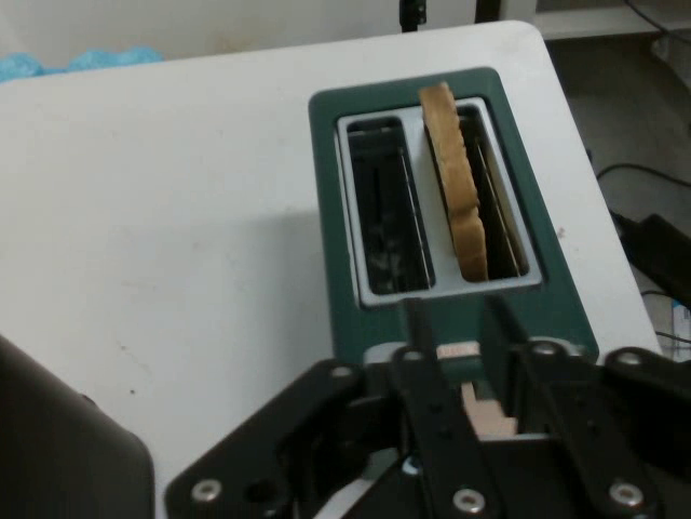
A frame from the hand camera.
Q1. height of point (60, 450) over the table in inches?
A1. 5.3

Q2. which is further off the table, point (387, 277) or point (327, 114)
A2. point (327, 114)

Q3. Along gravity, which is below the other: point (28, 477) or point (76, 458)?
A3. point (76, 458)

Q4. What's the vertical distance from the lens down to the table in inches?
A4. 17.5

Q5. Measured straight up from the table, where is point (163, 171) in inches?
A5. 0.0

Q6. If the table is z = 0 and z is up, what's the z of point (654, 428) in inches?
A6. 12.0

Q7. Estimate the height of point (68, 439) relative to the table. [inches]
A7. 4.9

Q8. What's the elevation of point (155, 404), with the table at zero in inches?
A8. 0.0

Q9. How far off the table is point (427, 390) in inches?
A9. 12.8

